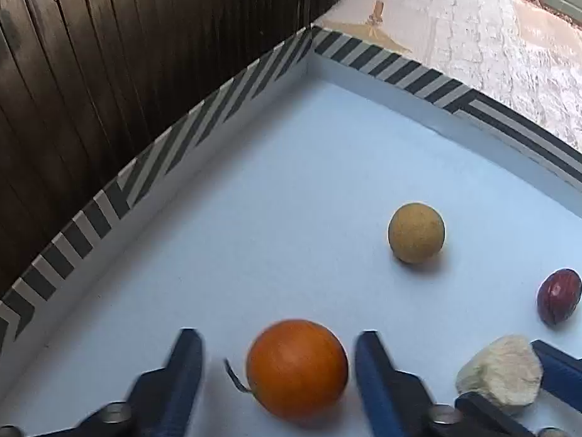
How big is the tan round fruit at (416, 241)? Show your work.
Real span ≈ 2.4 cm
Endpoints: (416, 203), (416, 263)
Span in the image = 263 - 203 = 60 px
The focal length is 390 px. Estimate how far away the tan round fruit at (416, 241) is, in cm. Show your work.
Depth = focal length * real span / span in the image = 390 * 2.4 / 60 = 15.6 cm
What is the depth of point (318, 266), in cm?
15.8
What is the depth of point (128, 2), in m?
0.233
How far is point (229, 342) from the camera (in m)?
0.141
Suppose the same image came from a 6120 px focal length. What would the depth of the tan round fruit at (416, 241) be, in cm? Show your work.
Depth = focal length * real span / span in the image = 6120 * 2.4 / 60 = 244.8 cm
